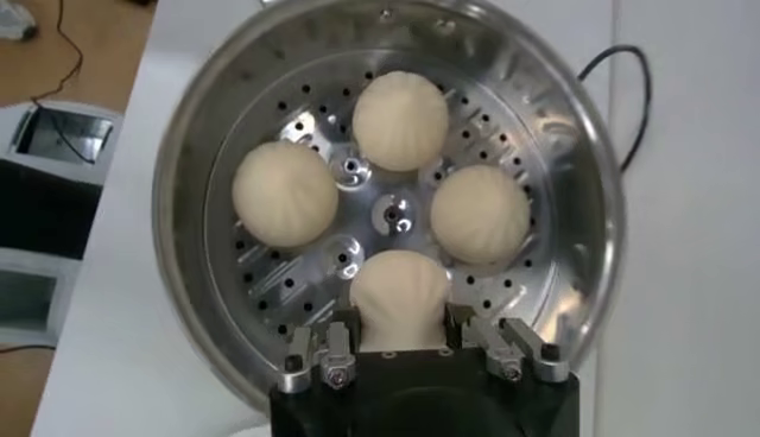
Judging by the image, how wide do you think the resting baozi near (283, 194) is?
74 millimetres
What's the distance between the steel steamer near (195, 143) and the resting baozi near (283, 194)?
65 millimetres
